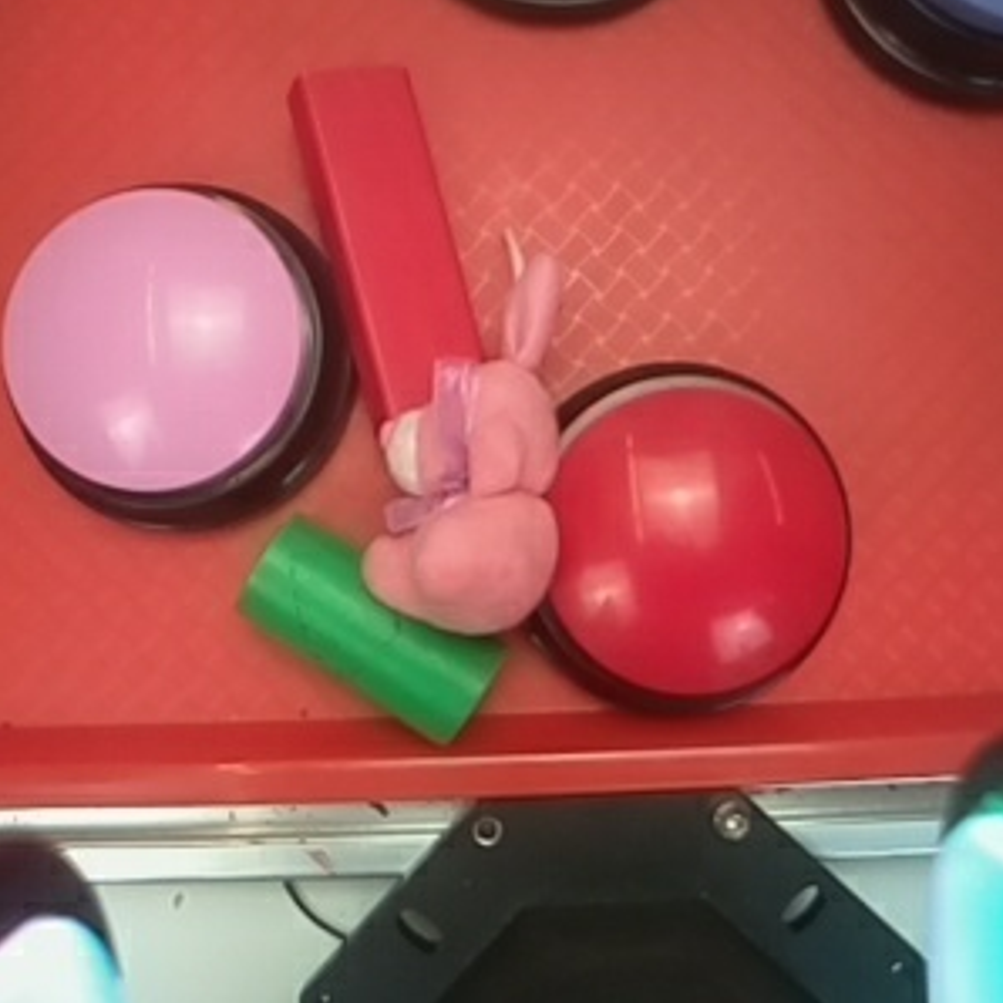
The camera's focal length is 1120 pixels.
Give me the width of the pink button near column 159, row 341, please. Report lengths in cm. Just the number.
7.6
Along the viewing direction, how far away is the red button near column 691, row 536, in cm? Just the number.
25.1
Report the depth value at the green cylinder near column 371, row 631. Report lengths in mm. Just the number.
253
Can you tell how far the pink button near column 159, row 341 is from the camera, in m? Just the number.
0.251
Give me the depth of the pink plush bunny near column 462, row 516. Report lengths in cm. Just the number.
22.8
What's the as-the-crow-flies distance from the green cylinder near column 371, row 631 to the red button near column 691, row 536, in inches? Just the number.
3.0
